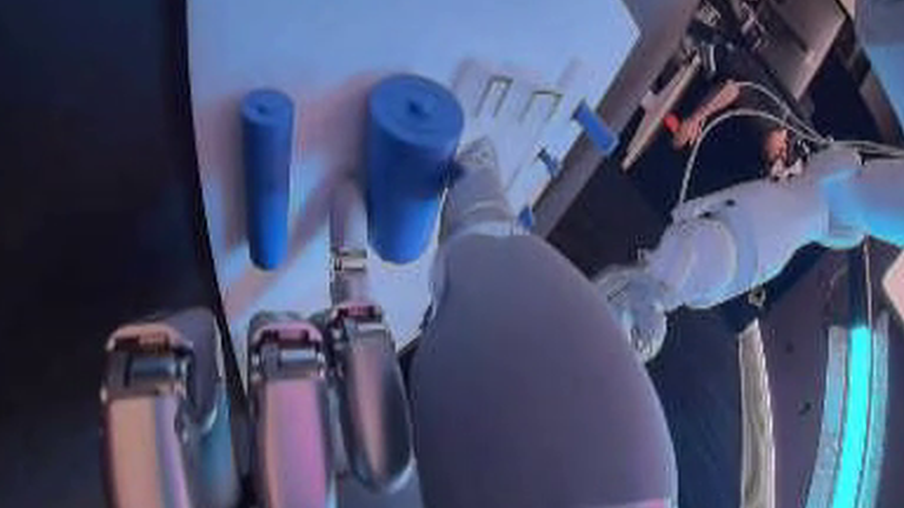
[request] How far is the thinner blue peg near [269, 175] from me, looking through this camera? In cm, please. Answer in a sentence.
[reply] Seen from the camera, the thinner blue peg near [269, 175] lies at a depth of 8.0 cm.
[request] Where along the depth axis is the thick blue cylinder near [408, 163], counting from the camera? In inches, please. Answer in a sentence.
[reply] The thick blue cylinder near [408, 163] has a depth from the camera of 4.1 in.
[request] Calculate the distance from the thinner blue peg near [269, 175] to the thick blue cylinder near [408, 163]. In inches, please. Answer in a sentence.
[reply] Going straight from the thinner blue peg near [269, 175] to the thick blue cylinder near [408, 163] covers 1.8 in.
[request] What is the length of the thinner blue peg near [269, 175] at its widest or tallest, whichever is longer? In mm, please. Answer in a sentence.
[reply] A ruler laid along the thinner blue peg near [269, 175] would read about 47 mm.
